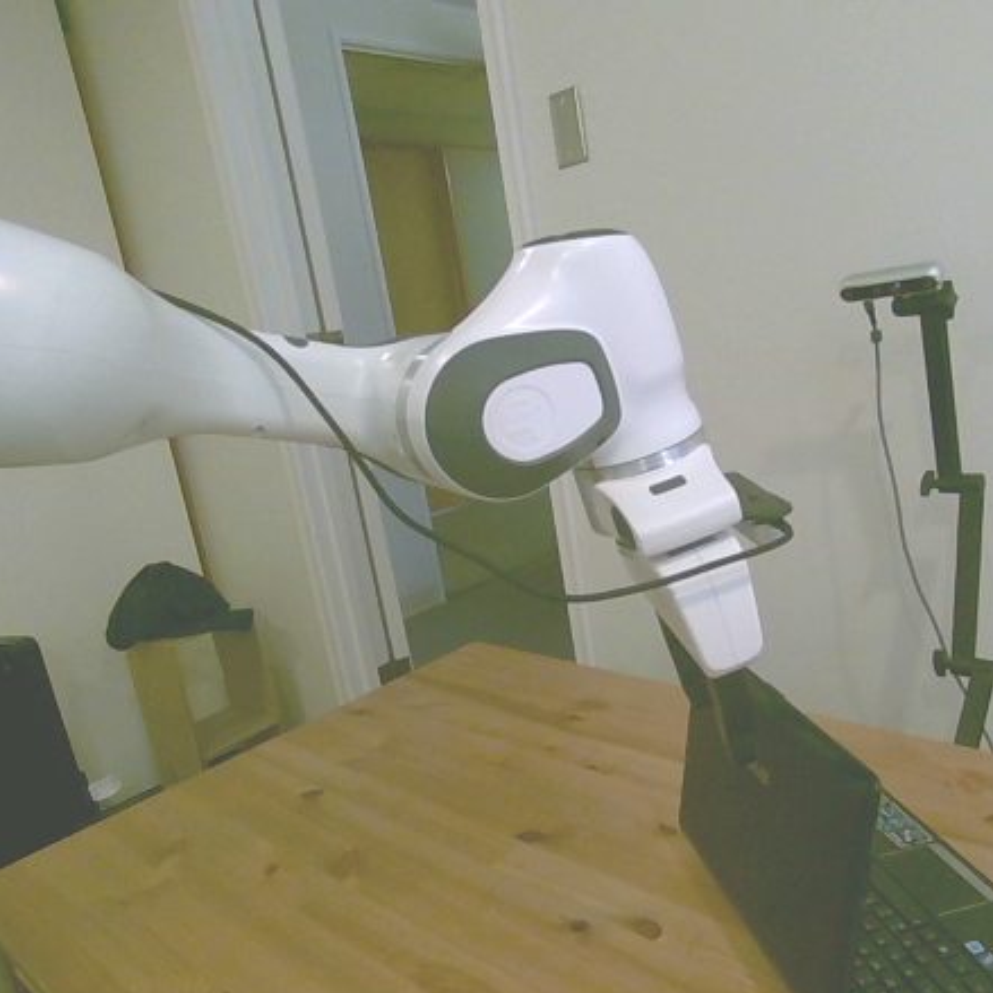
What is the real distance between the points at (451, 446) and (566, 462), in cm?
6.3
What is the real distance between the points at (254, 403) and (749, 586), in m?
0.30
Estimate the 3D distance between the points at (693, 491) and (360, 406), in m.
0.21
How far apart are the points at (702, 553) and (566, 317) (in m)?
0.15
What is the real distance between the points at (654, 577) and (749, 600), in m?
0.09
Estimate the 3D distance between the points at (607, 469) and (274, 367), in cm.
20.0
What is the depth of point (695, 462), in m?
0.53
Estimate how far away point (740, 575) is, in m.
0.50
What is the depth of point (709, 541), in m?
0.51
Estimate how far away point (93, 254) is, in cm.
38.9
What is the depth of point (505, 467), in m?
0.47
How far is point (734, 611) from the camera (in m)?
0.50
